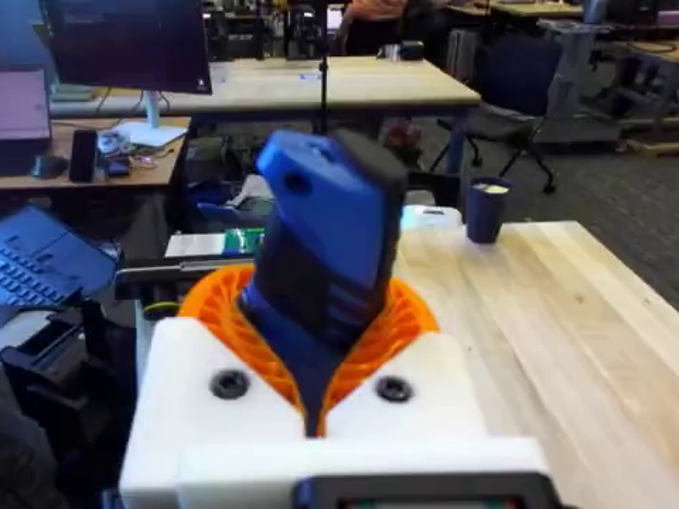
<question>Please report the distance between the lens and the light desk near (594, 352). No need to be exact.</question>
<answer>about 70 centimetres</answer>
<question>Give the depth of pixel (483, 345) relative to the camera. No need to be exact.</question>
<answer>about 70 centimetres</answer>
<question>How far into the scene is pixel (485, 164), counting from the camera? No need to be exact.</question>
<answer>about 366 centimetres</answer>
<question>Depth of pixel (241, 378) minus depth of pixel (276, 489)? No need to be exact.</question>
<answer>about 3 centimetres</answer>
<question>State how much farther from the camera pixel (627, 236) is than pixel (108, 273). No need to be exact.</question>
<answer>about 211 centimetres</answer>
